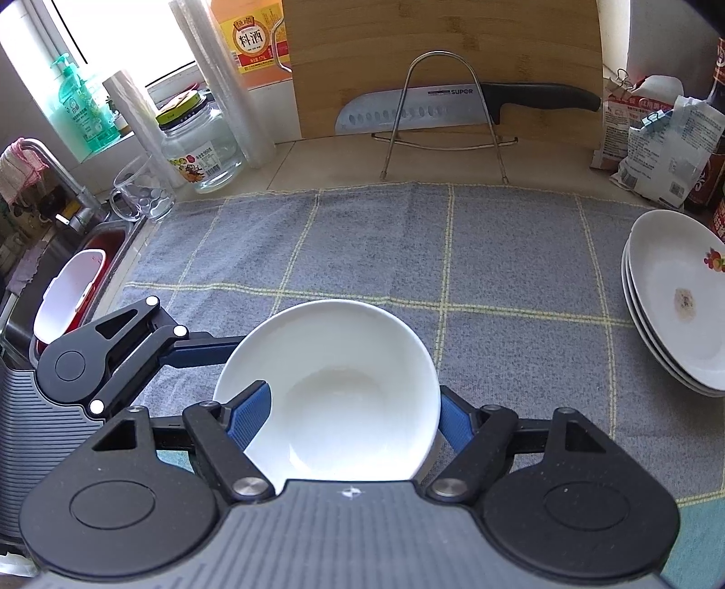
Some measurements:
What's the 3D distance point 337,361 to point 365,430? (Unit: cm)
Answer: Approximately 3.8 cm.
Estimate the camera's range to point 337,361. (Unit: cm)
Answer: 16.9 cm from the camera.
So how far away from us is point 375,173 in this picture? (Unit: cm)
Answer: It's roughly 38.9 cm from the lens.
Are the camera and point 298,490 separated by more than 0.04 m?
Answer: Yes
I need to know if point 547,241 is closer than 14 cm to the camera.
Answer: No
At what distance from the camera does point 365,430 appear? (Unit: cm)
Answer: Close to 15.4 cm.
